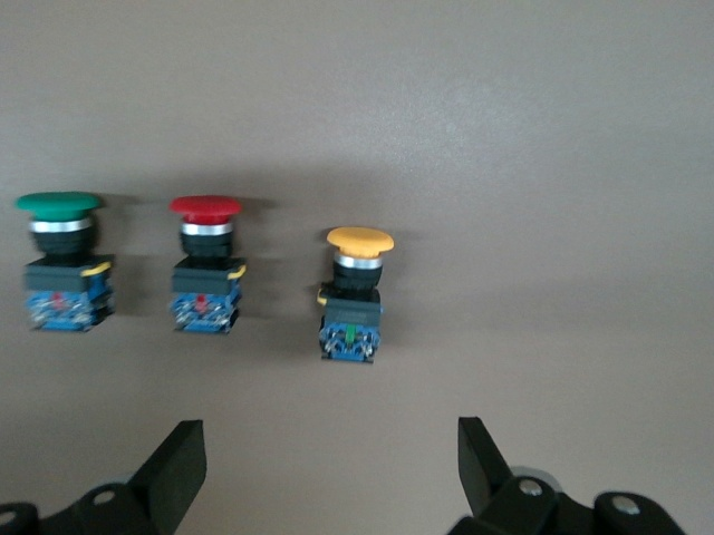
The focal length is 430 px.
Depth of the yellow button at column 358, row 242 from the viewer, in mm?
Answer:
245 millimeters.
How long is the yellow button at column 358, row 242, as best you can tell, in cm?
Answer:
3.6 centimeters.
